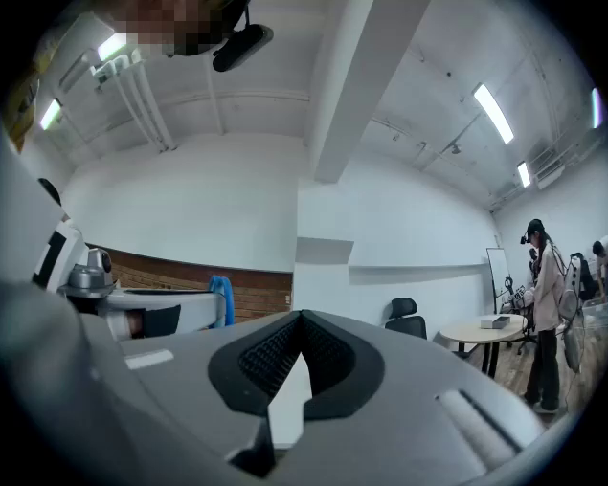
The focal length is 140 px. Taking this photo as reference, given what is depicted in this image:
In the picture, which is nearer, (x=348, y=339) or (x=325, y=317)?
(x=348, y=339)

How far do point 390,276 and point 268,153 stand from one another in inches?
72.01

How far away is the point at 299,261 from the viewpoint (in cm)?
102.7

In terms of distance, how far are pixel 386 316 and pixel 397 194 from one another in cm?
135.6

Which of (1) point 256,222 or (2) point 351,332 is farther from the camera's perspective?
(1) point 256,222

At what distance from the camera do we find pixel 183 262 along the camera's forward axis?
96.4cm

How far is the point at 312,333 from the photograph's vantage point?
0.090m

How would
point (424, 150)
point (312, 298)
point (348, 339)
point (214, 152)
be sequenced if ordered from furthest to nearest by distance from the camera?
1. point (424, 150)
2. point (214, 152)
3. point (312, 298)
4. point (348, 339)

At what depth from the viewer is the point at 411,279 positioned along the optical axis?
4.373ft

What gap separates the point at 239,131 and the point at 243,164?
2.141ft

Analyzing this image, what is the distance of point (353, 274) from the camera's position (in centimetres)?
125.8

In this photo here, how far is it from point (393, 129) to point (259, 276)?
226.0 cm

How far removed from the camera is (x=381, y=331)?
71mm

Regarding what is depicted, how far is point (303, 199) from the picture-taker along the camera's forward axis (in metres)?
1.025

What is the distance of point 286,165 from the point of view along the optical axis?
1.388m

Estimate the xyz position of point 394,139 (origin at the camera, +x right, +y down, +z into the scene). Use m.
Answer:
(1.196, -1.379, 1.478)

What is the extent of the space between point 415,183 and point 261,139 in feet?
7.018

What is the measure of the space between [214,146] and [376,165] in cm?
201.6

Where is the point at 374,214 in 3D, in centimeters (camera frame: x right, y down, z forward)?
(69.7, -27.7, 131.9)

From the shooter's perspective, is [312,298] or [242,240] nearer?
[312,298]

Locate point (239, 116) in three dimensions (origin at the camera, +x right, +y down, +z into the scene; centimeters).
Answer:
(-75.7, -148.9, 128.1)

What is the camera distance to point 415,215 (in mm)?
1435

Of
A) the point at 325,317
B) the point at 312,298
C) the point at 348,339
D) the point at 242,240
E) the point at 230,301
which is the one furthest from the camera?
the point at 242,240
